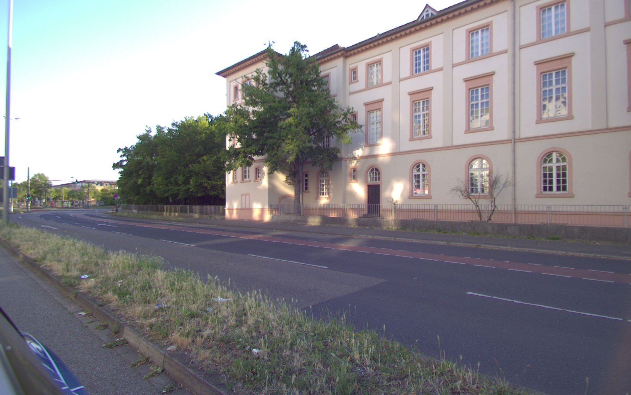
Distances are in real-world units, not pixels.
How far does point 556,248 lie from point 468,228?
13.9 feet

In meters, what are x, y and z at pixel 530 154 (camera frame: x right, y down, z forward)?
(11.57, -2.12, 17.23)

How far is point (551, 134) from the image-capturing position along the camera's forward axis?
54.5ft

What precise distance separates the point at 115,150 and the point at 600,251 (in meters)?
50.4

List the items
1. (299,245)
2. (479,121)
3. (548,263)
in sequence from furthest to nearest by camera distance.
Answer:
(479,121) → (299,245) → (548,263)

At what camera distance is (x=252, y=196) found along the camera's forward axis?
2645 cm

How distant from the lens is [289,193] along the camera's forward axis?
2677cm

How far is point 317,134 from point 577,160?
49.2 feet

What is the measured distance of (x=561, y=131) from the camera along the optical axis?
1645 cm

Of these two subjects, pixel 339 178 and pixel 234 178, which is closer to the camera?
pixel 339 178

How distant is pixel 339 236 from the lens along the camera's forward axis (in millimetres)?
16591

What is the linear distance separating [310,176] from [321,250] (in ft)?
56.2

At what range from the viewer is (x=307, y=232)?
18.2 metres

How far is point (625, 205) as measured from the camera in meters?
14.8

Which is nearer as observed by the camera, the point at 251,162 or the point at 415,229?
the point at 415,229

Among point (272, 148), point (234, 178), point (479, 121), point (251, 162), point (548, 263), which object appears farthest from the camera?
point (234, 178)

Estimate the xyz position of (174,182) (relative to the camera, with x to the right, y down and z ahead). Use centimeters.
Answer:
(-1416, -139, 3408)

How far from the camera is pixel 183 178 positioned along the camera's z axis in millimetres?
33892

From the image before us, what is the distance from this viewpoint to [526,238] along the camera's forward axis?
13637 mm

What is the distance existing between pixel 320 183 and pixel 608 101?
17.9 metres

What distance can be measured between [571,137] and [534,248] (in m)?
8.47

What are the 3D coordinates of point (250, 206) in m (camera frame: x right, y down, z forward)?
(-4.86, 0.76, 26.63)
